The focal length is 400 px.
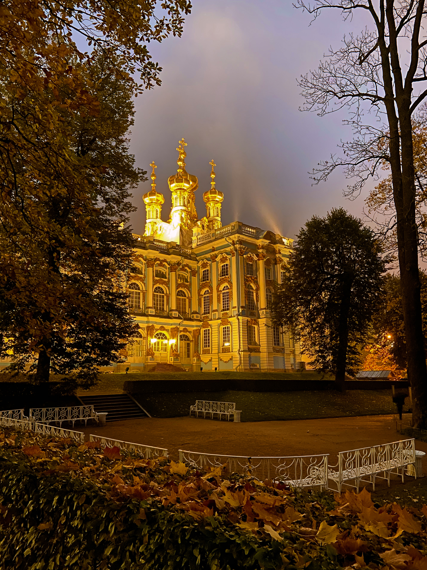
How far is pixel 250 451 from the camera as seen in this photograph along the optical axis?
397 inches

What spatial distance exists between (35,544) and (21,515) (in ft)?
1.10

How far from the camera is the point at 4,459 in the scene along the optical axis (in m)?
3.86

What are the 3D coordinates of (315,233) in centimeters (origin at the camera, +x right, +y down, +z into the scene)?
(680, -344, 2697)

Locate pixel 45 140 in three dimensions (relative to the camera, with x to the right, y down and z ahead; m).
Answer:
(-3.48, -2.98, 8.29)

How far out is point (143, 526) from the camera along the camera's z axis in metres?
2.39

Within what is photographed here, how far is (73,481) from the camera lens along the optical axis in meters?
3.04

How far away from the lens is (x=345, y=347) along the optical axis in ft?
83.0

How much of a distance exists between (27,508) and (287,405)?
61.0ft

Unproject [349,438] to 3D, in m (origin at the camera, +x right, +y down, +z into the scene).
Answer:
(4.21, 4.76, 12.39)

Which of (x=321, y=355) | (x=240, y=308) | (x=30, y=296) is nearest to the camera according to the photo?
(x=30, y=296)

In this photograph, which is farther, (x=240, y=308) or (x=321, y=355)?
(x=240, y=308)

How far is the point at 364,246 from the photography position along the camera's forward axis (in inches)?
1026

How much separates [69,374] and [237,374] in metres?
15.3

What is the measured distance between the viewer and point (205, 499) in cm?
248

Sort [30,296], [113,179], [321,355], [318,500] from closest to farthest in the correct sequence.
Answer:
[318,500], [30,296], [113,179], [321,355]

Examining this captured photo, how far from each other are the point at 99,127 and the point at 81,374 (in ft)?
31.6

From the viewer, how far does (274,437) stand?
12385mm

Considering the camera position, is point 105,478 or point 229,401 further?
point 229,401

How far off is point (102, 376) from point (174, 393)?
687cm

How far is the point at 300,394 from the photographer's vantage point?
2357 centimetres

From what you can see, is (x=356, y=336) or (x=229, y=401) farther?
(x=356, y=336)

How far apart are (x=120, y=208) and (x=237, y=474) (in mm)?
16378
